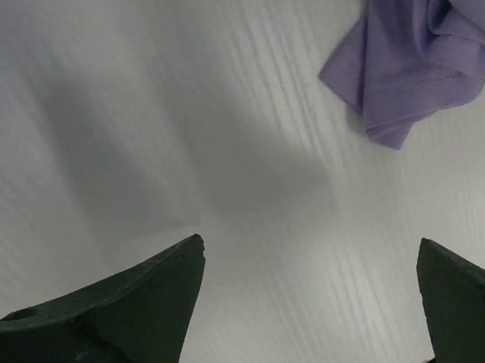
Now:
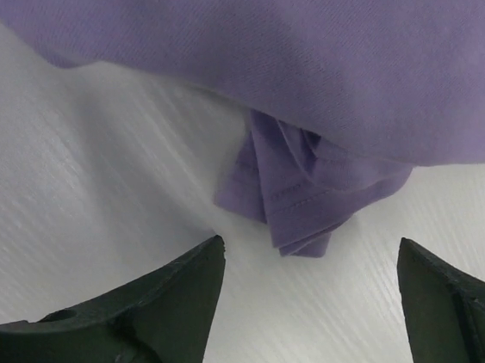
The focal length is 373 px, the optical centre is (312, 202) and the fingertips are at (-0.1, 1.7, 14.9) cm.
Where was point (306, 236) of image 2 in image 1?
[394, 121]
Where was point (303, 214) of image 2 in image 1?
[399, 100]
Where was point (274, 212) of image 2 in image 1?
[374, 93]
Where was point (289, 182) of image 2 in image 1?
[394, 68]
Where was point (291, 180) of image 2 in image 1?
[396, 65]
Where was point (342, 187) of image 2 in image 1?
[450, 67]
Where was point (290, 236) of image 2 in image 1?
[381, 118]
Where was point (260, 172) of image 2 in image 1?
[367, 55]
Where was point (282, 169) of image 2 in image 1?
[389, 54]
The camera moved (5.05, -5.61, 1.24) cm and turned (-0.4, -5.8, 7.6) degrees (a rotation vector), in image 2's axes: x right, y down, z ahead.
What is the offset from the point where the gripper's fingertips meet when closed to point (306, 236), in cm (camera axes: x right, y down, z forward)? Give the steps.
In image 1: (394, 121)
Lens distortion: small
Corrected for the turn = (394, 121) rotated by (0.4, 5.8, -7.6) degrees = (423, 103)
Shift in y = 103 - 236 = -133 px
Pixels from centre = 103 - 202 = -99 px
Depth = (focal length * move down - pixels from centre * move ahead) / shift = (373 * (-5.61) - (-99) * 1.24) / (-133) = (-2092.53 - (-122.76)) / (-133) = -1969.77 / (-133) = 14.8 cm
Right of the camera = (x - centre x) * depth / focal length = (306 - 312) * 14.8 / 373 = -0.2 cm
Down from the camera = (y - centre y) * depth / focal length = (236 - 202) * 14.8 / 373 = 1.3 cm
Offset = (right, down, depth) - fingertips = (-0.2, 1.3, 14.8) - (-0.1, 1.7, 14.9) = (-0.1, -0.4, -0.1) cm
Between the fingers? yes
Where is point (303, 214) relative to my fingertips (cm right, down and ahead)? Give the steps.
In image 1: (399, 100)
Lens distortion: small
Corrected for the turn = (399, 100) rotated by (0.4, 5.8, -7.6) degrees = (425, 81)
Shift in y = 81 - 214 = -133 px
Pixels from centre = 81 - 202 = -121 px
Depth = (focal length * move down - pixels from centre * move ahead) / shift = (373 * (-5.61) - (-121) * 1.24) / (-133) = (-2092.53 - (-150.04)) / (-133) = -1942.49 / (-133) = 14.6 cm
Right of the camera = (x - centre x) * depth / focal length = (303 - 312) * 14.6 / 373 = -0.4 cm
Down from the camera = (y - centre y) * depth / focal length = (214 - 202) * 14.6 / 373 = 0.5 cm
Offset = (right, down, depth) - fingertips = (-0.4, 0.5, 14.6) - (-0.1, 1.7, 14.9) = (-0.3, -1.2, -0.3) cm
Between the fingers? maybe
